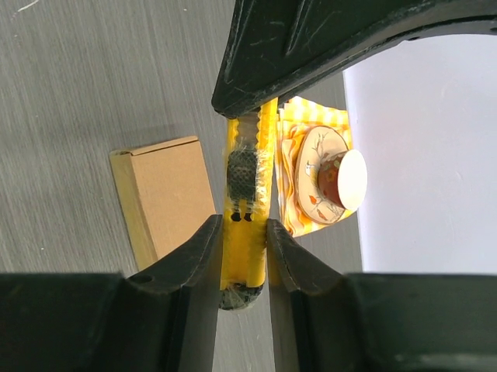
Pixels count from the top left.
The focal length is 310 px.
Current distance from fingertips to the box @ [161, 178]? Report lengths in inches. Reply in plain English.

The gap is 8.4 inches.

